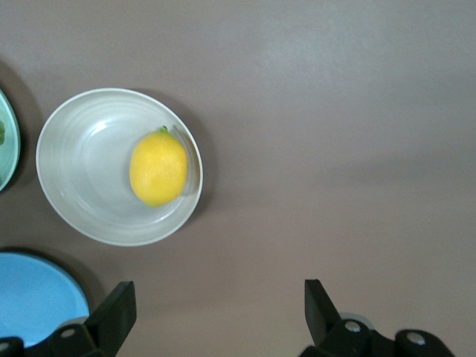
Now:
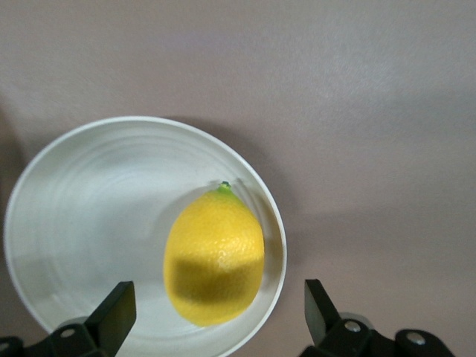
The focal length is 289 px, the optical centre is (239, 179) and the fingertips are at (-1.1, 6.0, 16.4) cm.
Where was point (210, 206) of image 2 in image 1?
[153, 137]
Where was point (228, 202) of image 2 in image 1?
[164, 136]
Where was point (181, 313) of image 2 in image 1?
[140, 197]
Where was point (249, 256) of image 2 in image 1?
[174, 164]
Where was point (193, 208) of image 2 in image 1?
[144, 140]
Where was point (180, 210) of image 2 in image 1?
[138, 142]
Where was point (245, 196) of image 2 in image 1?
[179, 136]
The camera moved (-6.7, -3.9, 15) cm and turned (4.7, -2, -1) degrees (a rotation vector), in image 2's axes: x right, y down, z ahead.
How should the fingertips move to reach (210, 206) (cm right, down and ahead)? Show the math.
In image 1: (153, 137)
Lens distortion: small
Without the rotation = (153, 137) rotated by (-4.7, 2, 1) degrees = (165, 160)
Disparity in y = 160 - 206 = -46 px
Pixels from centre = 160 - 179 = -19 px
Depth = (focal length · move down - pixels from centre · move ahead) / disparity = (289 · (-3.9) - (-19) · 15) / (-46) = (-1127.1 - (-285)) / (-46) = -842.1 / (-46) = 18.3 cm
Right of the camera = (x - centre x) · depth / focal length = (210 - 239) · 18.3 / 289 = -1.8 cm
Down from the camera = (y - centre y) · depth / focal length = (206 - 179) · 18.3 / 289 = 1.7 cm
From the fingertips = (right, down, depth) - fingertips = (-1.8, 1.7, 18.3) - (-1.1, 6.0, 16.4) = (-0.7, -4.3, 1.9) cm
Is that point where the fingertips would close? no
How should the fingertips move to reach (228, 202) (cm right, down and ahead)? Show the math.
In image 1: (164, 136)
Lens distortion: small
Without the rotation = (164, 136) rotated by (-4.7, 2, 1) degrees = (176, 159)
Disparity in x = 176 - 228 = -52 px
Pixels from centre = 176 - 239 = -63 px
Depth = (focal length · move right - pixels from centre · move ahead) / disparity = (289 · (-6.7) - (-63) · 15) / (-52) = (-1936.3 - (-945)) / (-52) = -991.3 / (-52) = 19.1 cm
Right of the camera = (x - centre x) · depth / focal length = (228 - 239) · 19.1 / 289 = -0.7 cm
Down from the camera = (y - centre y) · depth / focal length = (202 - 179) · 19.1 / 289 = 1.5 cm
From the fingertips = (right, down, depth) - fingertips = (-0.7, 1.5, 19.1) - (-1.1, 6.0, 16.4) = (0.4, -4.5, 2.7) cm
Is that point where the fingertips would close? no
